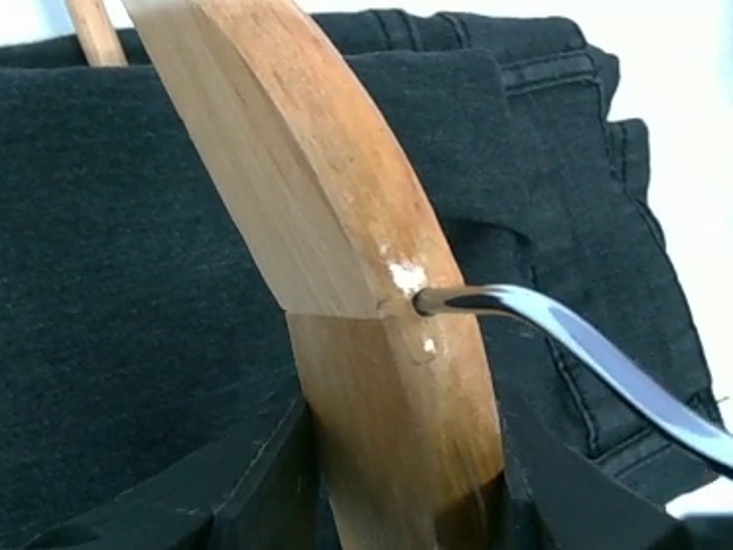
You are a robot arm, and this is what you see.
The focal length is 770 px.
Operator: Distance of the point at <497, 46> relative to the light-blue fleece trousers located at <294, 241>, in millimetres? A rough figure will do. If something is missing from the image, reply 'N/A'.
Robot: N/A
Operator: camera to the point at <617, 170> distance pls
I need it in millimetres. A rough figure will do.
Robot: 267
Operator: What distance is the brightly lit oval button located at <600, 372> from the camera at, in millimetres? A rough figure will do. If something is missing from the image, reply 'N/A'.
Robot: N/A
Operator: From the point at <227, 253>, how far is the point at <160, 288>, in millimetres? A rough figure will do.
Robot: 20
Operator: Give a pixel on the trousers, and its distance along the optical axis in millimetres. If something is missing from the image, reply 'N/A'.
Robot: <28, 261>, 191 mm
